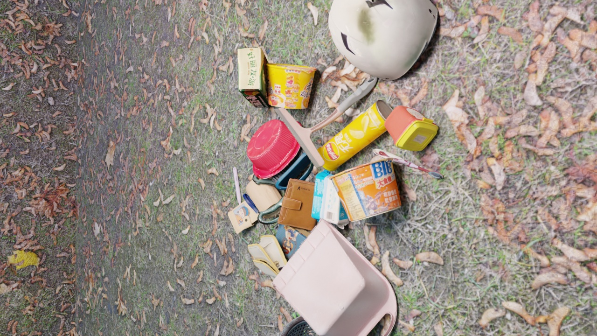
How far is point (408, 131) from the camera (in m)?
0.880
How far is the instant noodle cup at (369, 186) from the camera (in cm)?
96.6
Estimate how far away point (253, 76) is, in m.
1.162
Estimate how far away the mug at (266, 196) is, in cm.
125.6
